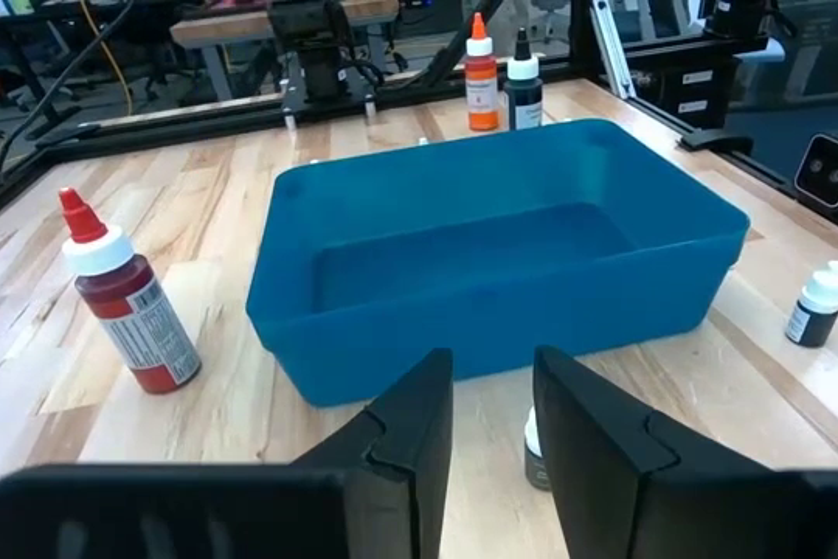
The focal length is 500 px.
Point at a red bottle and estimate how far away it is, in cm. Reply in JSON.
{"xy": [121, 303], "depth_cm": 25.4}
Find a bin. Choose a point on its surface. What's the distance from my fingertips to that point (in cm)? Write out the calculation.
Where the fingertips would meet: pixel (497, 372), depth ≈ 11.0 cm
Bin: pixel (492, 266), depth ≈ 36.4 cm
Forward = object depth − fingertip depth = 36.4 − 11.0 = 25.4 cm
Right of the fingertips ≈ 2.0 cm
Down from the fingertips ≈ -3.2 cm
Straight-line distance = √(forward² + right² + down²) = √(25.4² + 2.0² + (-3.2)²) = 25.7 cm
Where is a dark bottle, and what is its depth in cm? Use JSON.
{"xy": [817, 305], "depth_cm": 25.6}
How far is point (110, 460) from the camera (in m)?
0.255
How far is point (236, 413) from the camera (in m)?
0.273
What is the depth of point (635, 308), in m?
0.264
